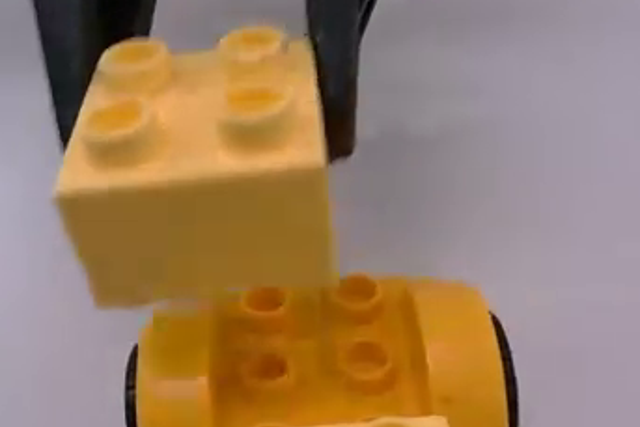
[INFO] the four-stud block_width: 3.2 cm
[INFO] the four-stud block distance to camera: 8.6 cm
